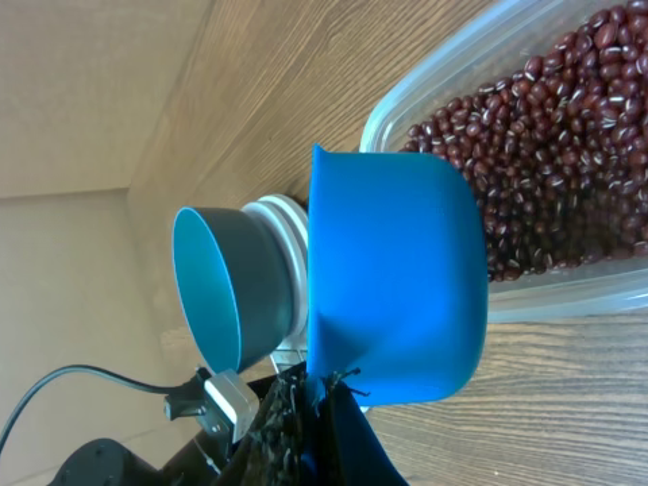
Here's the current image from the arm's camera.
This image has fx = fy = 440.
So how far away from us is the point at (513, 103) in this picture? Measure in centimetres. Looks like 19.9cm.
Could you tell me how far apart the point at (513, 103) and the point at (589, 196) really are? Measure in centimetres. My estimate is 5.3cm.
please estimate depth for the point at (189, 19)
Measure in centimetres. I'd estimate 54.4cm.
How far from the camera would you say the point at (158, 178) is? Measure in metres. The depth is 0.855m.
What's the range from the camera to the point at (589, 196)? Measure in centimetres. About 18.5cm from the camera.
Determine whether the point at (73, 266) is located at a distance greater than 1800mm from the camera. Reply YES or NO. NO.
